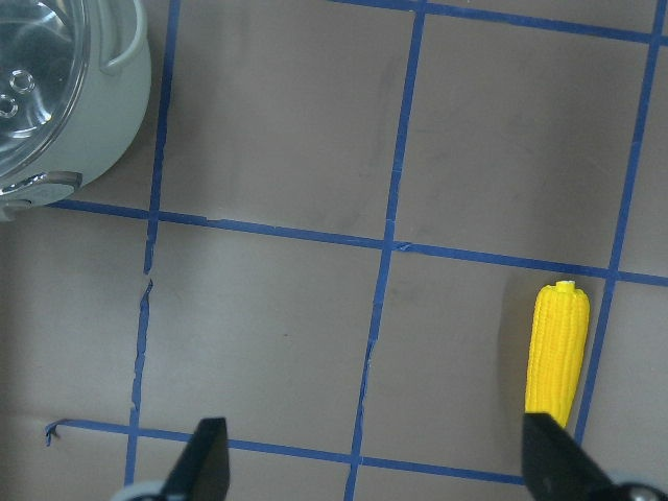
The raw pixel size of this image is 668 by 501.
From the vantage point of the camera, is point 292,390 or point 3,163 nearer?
point 3,163

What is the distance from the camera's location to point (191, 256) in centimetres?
50.4

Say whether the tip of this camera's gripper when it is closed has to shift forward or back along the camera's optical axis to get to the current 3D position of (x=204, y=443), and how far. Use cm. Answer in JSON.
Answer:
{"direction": "back", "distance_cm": 3.2}

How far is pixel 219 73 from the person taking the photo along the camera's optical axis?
0.48 m

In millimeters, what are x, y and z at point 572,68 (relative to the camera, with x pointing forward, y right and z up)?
(476, 233, 181)

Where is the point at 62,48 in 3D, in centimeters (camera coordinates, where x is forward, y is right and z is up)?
(41.8, -23.7, 17.7)

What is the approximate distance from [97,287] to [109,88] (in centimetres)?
21.8

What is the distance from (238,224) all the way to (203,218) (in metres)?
0.04

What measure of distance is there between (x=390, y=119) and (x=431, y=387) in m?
0.28

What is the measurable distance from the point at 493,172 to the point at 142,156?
13.97 inches

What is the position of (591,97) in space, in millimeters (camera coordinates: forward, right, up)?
(479, 254, 153)

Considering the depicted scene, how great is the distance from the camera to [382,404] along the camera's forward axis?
0.52 m

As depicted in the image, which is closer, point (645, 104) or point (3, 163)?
point (3, 163)

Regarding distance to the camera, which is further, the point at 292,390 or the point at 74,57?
the point at 292,390

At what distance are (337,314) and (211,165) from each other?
20.1cm

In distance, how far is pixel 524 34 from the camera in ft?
1.55

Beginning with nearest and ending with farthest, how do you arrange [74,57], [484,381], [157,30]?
1. [74,57]
2. [157,30]
3. [484,381]

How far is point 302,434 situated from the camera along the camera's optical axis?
52.6cm

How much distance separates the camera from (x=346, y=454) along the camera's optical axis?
528mm

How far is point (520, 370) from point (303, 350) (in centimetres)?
23.2

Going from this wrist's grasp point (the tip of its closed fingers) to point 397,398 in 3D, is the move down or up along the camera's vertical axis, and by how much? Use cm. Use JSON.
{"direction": "down", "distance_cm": 9.9}

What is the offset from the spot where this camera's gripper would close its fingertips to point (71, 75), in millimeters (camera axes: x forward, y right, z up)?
(195, -207, 188)

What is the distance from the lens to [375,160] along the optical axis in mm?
489

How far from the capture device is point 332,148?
48.8 centimetres

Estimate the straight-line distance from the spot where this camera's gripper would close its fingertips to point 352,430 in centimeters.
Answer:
38.9

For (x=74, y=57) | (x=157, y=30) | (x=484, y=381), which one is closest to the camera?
(x=74, y=57)

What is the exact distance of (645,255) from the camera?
498mm
